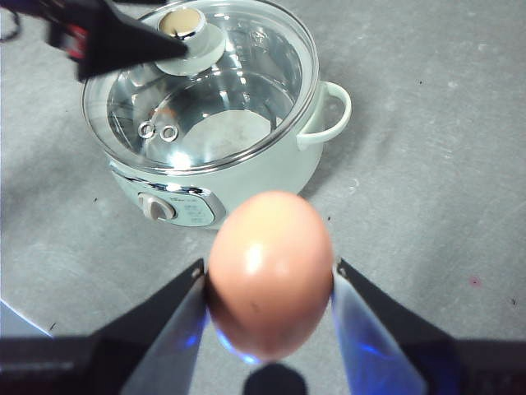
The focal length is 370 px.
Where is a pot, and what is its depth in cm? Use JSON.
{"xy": [272, 173], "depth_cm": 35.3}
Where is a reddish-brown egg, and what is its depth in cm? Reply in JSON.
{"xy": [270, 276], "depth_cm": 10.6}
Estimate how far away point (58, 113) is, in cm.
57.5
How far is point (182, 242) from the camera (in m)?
0.441
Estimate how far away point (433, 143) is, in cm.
46.1
